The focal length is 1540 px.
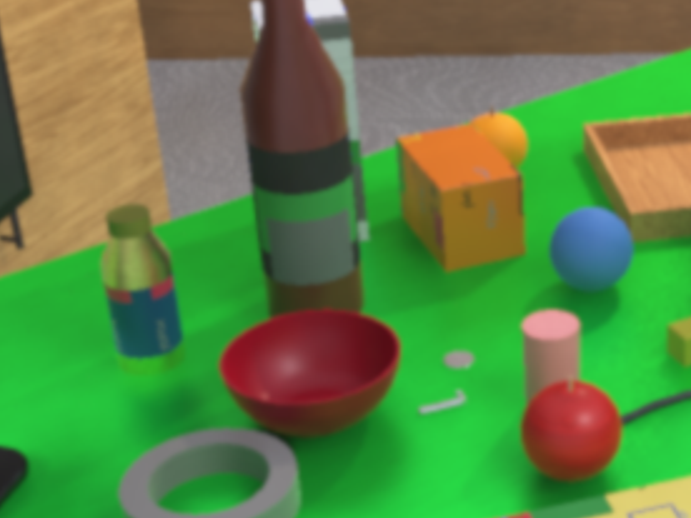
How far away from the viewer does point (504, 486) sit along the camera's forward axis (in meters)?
1.007

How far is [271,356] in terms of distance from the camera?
1.133m

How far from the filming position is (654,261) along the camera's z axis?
1257mm

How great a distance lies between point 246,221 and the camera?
4.551ft

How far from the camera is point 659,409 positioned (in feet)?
3.493

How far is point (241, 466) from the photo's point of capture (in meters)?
1.049

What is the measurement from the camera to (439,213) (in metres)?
1.256

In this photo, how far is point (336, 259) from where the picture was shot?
118.8 centimetres
